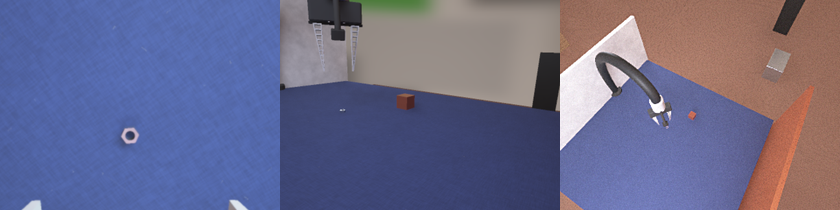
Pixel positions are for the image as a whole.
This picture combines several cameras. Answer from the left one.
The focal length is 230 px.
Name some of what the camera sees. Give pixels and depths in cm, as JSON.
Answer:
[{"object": "nut", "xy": [130, 139], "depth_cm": 19.0}]

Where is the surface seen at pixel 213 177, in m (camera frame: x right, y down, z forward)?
(0.066, 0.065, 0.203)

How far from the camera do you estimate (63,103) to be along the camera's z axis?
18.8cm

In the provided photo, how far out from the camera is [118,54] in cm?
18.2

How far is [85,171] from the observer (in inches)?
7.84

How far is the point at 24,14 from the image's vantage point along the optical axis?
0.573ft

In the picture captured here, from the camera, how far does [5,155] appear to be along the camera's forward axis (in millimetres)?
195

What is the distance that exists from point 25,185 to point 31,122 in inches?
2.28

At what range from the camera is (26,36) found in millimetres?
178

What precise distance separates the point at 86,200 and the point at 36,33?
0.148 metres

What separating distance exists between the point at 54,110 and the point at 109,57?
63 millimetres

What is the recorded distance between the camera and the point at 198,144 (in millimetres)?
197

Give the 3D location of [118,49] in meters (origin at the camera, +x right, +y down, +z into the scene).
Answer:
(-0.017, -0.044, 0.181)

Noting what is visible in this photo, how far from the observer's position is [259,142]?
198 mm
